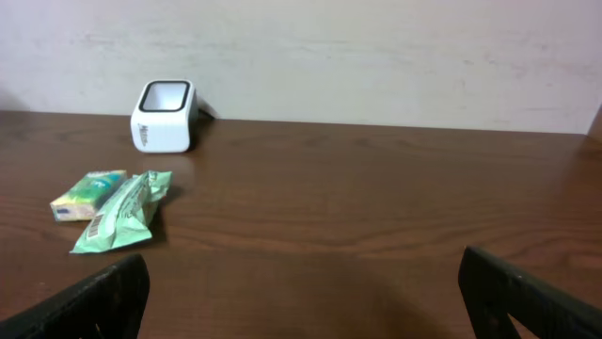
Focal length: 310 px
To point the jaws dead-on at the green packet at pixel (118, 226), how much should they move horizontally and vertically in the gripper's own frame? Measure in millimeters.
Left by 178 mm / down by 104 mm

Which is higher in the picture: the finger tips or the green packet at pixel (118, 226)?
The green packet at pixel (118, 226)

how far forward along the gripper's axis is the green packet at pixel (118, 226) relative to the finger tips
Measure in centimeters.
About 17.4 cm

